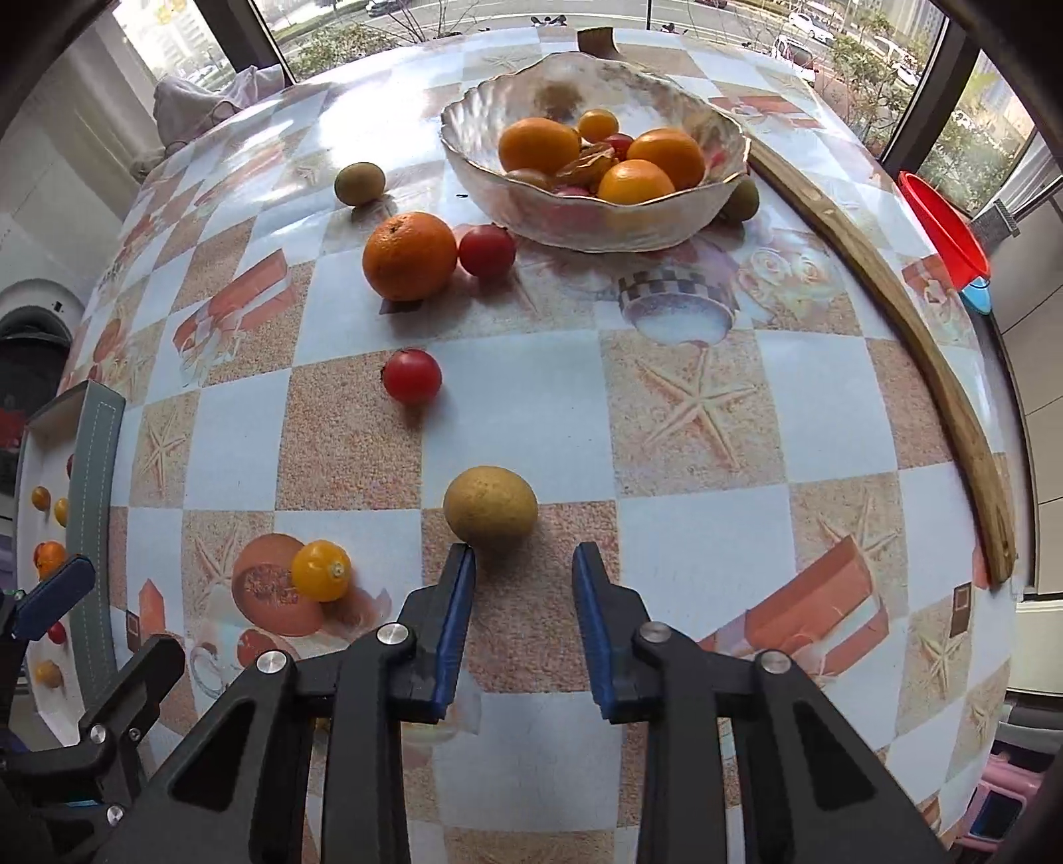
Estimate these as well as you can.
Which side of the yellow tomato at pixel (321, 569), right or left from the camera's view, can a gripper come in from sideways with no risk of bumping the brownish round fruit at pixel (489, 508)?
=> left
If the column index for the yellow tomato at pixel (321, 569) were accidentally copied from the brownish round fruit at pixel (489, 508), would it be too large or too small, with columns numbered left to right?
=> too large
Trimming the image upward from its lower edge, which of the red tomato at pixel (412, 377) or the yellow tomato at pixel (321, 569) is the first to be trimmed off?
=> the yellow tomato
